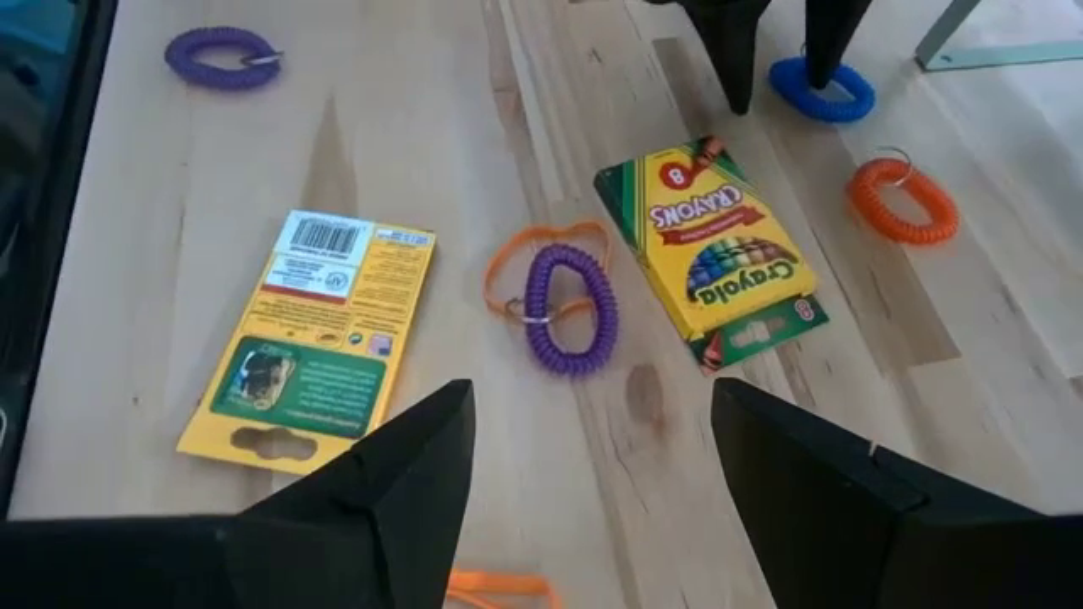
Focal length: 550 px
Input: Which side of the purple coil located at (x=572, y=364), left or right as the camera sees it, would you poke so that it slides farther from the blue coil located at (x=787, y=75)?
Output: right
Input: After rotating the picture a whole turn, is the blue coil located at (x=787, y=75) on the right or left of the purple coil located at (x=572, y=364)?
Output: right
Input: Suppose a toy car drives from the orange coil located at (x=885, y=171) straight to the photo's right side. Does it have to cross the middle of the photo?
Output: no
